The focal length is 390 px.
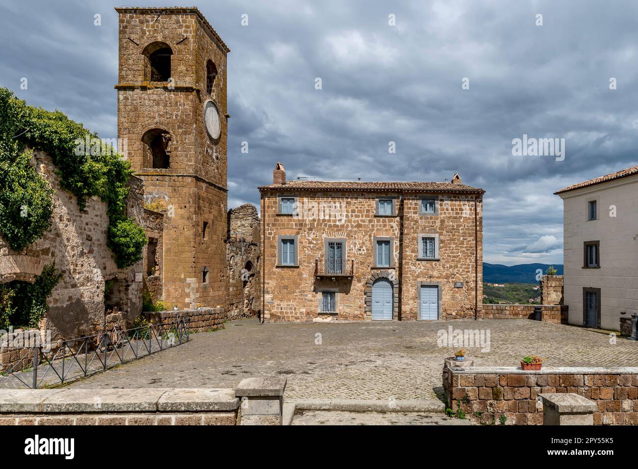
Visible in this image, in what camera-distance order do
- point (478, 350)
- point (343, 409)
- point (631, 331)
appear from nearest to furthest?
point (343, 409) < point (478, 350) < point (631, 331)

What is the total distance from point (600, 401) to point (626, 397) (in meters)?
0.58

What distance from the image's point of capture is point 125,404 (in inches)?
175

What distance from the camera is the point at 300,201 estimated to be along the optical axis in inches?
914

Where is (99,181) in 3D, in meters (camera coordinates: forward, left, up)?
(13.16, 7.43, 1.79)

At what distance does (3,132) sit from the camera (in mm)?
9688

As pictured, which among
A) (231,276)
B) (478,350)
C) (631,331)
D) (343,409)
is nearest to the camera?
(343,409)

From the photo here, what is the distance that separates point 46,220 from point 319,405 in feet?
29.8

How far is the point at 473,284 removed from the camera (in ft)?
75.5

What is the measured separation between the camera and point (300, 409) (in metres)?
7.49

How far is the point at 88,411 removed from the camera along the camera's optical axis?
4.47m

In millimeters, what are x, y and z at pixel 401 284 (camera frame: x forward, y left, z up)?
(22938, -4891, -2946)

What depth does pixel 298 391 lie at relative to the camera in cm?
865

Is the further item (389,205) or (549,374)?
(389,205)

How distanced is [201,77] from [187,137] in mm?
3676

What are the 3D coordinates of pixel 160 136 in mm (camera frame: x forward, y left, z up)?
(22719, 9271, 5735)

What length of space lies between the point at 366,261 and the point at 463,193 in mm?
7024

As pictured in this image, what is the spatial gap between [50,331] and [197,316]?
724 centimetres

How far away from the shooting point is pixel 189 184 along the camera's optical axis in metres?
20.6

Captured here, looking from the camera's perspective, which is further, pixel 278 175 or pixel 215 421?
pixel 278 175

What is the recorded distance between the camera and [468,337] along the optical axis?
17.0m

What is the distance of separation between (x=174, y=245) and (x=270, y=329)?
21.9 ft
